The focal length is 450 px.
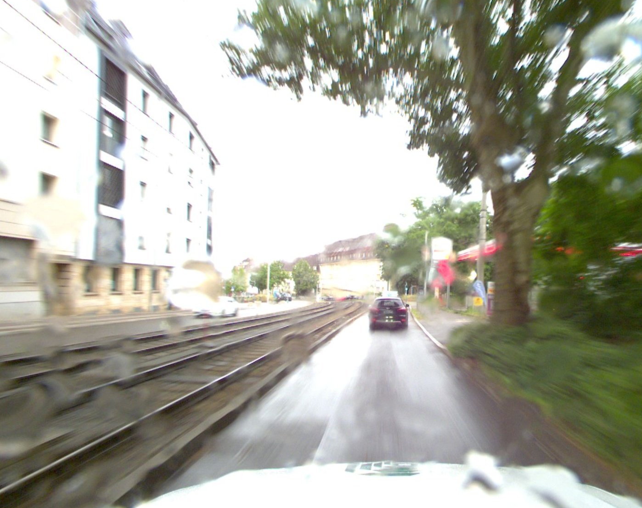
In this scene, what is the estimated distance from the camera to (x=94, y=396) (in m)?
6.81

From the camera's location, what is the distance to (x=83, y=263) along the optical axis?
26910mm

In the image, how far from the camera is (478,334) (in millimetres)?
7991

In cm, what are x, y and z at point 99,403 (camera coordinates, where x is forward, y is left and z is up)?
(657, 306, -210)

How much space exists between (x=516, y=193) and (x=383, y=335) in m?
8.61

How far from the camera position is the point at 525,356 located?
233 inches

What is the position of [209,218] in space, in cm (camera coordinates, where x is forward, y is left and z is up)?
(5160, 1181, 366)

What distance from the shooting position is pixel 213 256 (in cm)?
5358

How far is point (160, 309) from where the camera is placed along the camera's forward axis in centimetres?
3563

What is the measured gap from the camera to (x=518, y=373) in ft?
18.9

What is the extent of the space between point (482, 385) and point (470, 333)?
5.67 ft

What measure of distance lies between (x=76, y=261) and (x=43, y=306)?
3.38 metres

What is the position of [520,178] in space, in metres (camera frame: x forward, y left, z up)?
(8.96, -4.19, 1.55)

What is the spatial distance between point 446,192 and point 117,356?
12055 millimetres

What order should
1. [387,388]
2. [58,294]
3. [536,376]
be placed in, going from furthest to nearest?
[58,294] > [387,388] > [536,376]

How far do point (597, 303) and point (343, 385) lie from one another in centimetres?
885

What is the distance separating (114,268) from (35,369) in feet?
73.1

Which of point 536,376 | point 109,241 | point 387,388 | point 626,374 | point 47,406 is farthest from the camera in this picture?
point 109,241

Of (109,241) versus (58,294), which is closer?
(58,294)

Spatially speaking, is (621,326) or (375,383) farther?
(621,326)

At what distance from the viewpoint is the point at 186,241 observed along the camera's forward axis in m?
42.3

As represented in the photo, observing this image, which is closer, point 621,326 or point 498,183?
point 498,183

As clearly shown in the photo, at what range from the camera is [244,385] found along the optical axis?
306 inches
